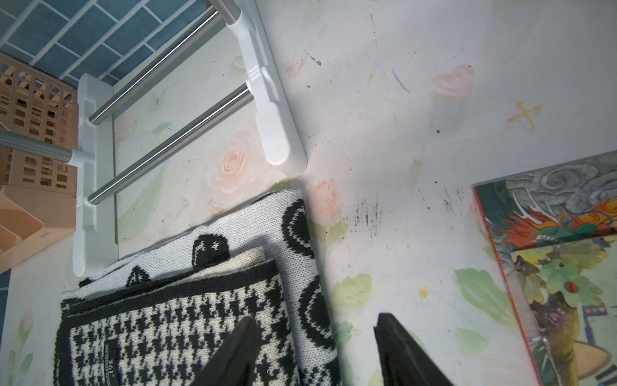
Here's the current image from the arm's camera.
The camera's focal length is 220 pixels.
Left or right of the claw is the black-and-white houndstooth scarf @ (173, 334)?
left
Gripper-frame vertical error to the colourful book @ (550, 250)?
down 2.1 cm
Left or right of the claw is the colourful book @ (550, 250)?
right
